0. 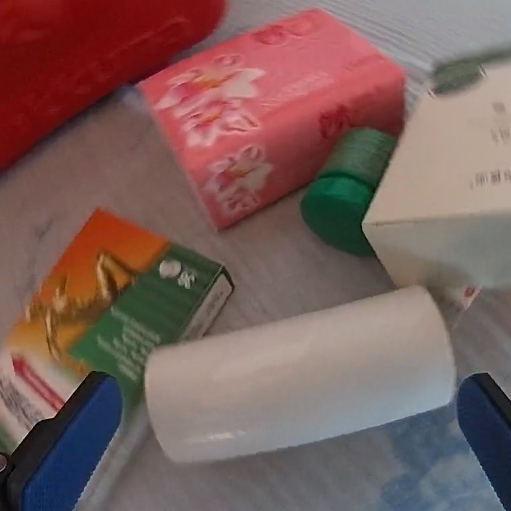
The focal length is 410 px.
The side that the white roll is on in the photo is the right.
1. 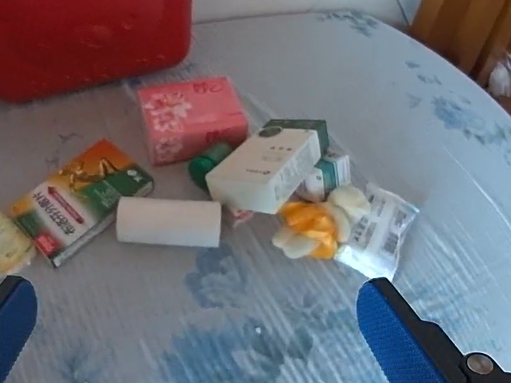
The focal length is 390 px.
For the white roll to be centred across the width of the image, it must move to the right.
